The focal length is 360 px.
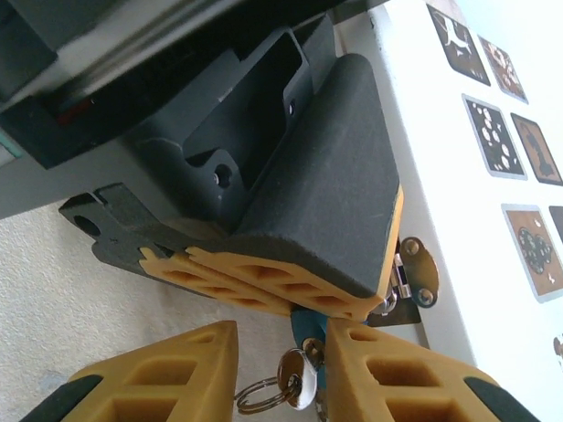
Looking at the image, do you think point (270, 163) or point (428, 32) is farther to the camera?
point (428, 32)

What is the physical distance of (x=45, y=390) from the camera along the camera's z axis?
10.9 centimetres

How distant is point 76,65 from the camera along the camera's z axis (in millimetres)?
43

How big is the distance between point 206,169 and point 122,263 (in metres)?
0.04

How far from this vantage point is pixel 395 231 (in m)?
0.09

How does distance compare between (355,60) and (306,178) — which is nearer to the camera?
(306,178)

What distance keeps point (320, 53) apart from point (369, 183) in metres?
0.03

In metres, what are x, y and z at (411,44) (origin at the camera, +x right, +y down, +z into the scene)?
(0.052, -0.066, 0.142)

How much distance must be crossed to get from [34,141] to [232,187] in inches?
1.08

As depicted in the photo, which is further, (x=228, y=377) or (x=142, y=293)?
(x=142, y=293)

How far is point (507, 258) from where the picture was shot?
0.13m

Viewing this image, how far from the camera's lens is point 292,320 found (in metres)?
0.10

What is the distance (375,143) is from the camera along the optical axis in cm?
8.1

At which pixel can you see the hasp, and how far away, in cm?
(417,273), 11.6 cm

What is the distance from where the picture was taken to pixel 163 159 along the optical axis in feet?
0.14

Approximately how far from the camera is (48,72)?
0.04 m

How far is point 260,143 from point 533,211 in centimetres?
14.9

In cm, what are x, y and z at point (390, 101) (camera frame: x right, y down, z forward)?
(3.8, -3.8, 12.3)
